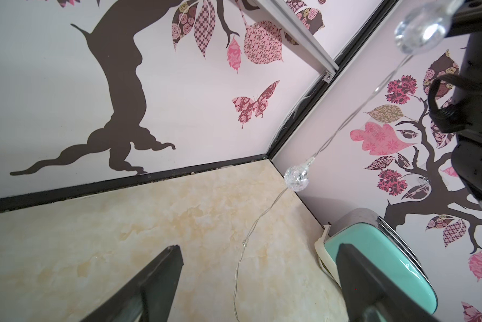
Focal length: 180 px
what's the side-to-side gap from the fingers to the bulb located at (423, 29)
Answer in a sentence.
Laterally, the bulb located at (423, 29) lies away from the gripper tips by 113mm to the right.

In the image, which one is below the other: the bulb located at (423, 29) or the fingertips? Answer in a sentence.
The fingertips appear below the bulb located at (423, 29) in the image.

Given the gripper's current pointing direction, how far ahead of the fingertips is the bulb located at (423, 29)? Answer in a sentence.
The forward offset of the bulb located at (423, 29) from the gripper's fingertips along the approach axis is 83mm.

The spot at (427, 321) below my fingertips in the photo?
Yes.

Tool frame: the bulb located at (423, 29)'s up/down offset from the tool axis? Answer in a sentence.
In the tool frame, the bulb located at (423, 29)'s up/down displacement from the approach line is 103mm up.

